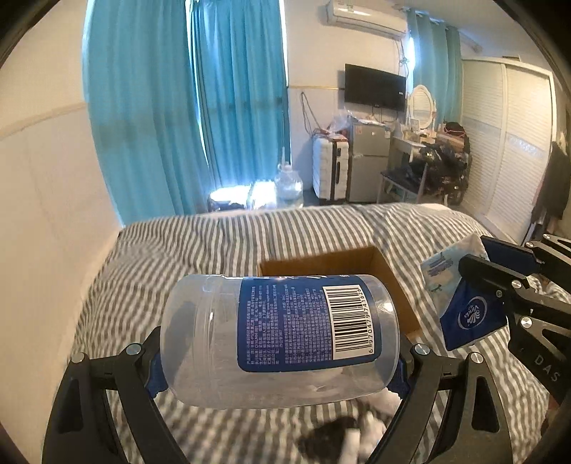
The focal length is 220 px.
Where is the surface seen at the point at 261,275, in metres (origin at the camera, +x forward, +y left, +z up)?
(0.363, 0.025, -0.051)

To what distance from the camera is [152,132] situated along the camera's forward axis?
1.08 m

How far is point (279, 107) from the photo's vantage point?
1.96 meters

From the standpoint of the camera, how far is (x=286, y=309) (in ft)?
0.24

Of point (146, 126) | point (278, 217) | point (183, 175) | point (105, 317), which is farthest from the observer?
point (183, 175)

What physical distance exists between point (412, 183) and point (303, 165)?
1.18 metres

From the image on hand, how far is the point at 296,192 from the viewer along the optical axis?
5.628 feet

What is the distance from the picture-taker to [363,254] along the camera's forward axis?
14.91 inches

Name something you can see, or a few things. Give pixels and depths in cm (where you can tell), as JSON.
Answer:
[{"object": "box", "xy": [375, 264], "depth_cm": 37.5}, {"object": "clear plastic jar", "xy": [278, 339]}, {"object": "bed", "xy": [171, 257], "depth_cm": 50.2}]

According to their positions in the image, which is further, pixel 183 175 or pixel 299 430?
pixel 183 175

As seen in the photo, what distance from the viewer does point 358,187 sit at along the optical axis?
1999 millimetres

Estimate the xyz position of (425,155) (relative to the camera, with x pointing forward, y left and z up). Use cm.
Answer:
(116.9, -102.5, 61.1)

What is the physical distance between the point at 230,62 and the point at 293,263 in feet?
7.52

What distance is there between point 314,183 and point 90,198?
2.03 meters

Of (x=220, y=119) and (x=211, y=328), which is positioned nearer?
(x=211, y=328)

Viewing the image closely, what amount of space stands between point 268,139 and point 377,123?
1.13m

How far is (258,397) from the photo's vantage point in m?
0.07

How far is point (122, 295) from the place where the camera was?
34.7cm
